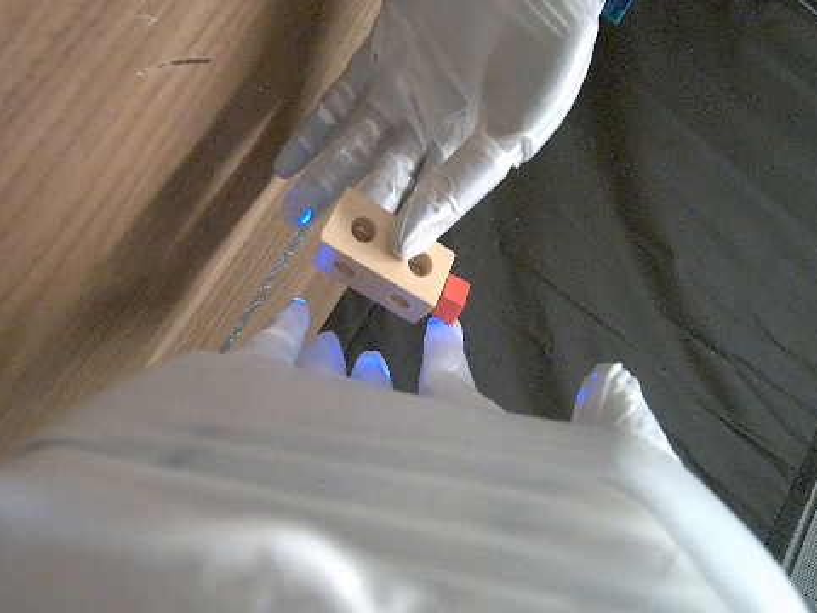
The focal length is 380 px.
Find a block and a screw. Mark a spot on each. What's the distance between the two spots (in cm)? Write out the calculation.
Block: at (390, 259), depth ≈ 17.8 cm
Screw: at (448, 302), depth ≈ 17.7 cm
Difference across the image ≈ 3.3 cm
Depth difference = 17.8 - 17.7 = 0.1 cm
Straight-line distance = √(difference across the image² + depth difference²) = √(3.3² + 0.1²) = 3.3 cm
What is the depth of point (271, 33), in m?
0.203
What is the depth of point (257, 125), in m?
0.231
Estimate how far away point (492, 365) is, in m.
0.627
